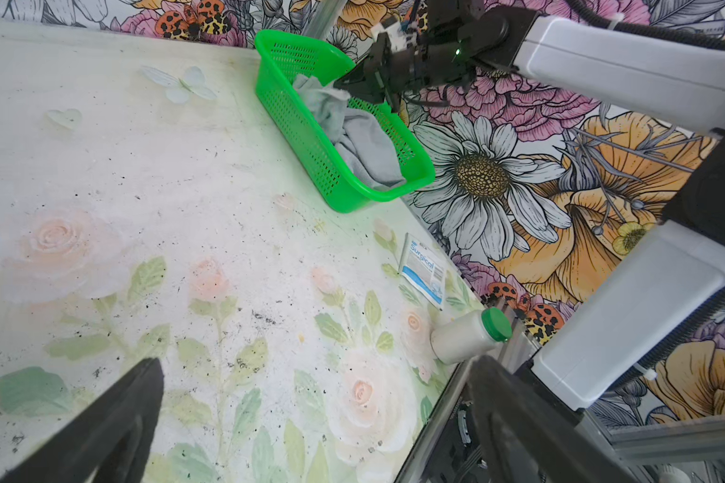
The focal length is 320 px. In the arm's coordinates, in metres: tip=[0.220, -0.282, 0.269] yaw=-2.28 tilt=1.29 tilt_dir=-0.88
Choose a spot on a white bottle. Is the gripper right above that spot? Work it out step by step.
White bottle: at (466, 337)
Going straight down, the gripper lands at: (153, 478)
Offset right in the picture ≈ 0.355 m
Offset up in the picture ≈ 0.148 m
Picture right, in the arm's axes = (cos(yaw), sin(yaw)) = (cos(-2.28), sin(-2.28)) = (-0.651, -0.759)
Picture up, in the arm's axes = (-sin(yaw), cos(yaw)) = (0.759, -0.651)
Move = offset right · picture right + offset up · picture up = 0.355 · (-0.651, -0.759) + 0.148 · (0.759, -0.651) = (-0.119, -0.366) m
Target = tip + move = (0.220, -0.282) + (-0.119, -0.366) = (0.101, -0.648) m
Distance to move = √((-0.119)² + (-0.366)²) = 0.385 m
Lined up (within 0.02 m)? 0.385 ≥ 0.02, so no
